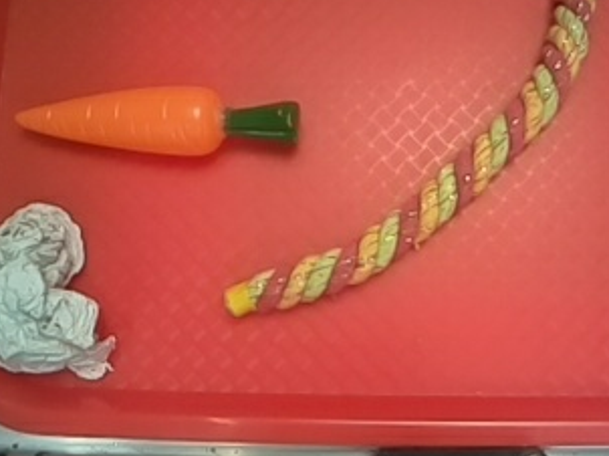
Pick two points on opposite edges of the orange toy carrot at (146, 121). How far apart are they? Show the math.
Real span ≈ 12.4 cm
Endpoints: (17, 121), (299, 121)
Apparent span = 299 - 17 = 282 px
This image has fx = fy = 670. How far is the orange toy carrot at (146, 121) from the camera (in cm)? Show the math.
Depth = focal length · real span / apparent span = 670 · 12.4 / 282 = 29.5 cm
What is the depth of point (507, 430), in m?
0.264
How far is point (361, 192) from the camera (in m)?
0.289
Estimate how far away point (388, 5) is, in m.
0.297
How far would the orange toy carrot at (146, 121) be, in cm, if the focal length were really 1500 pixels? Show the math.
Depth = focal length · real span / apparent span = 1500 · 12.4 / 282 = 66.0 cm
